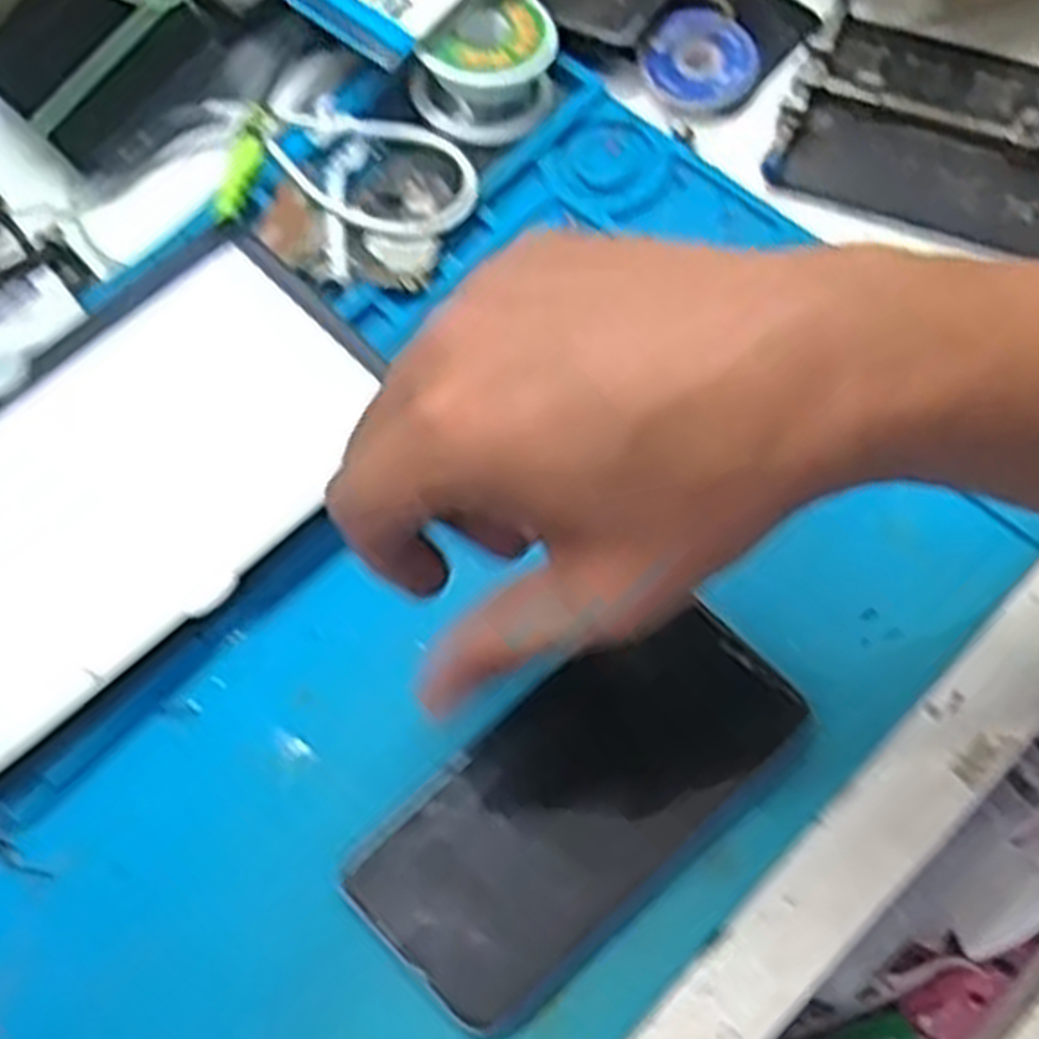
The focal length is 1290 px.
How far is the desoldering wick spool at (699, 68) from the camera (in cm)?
50.9
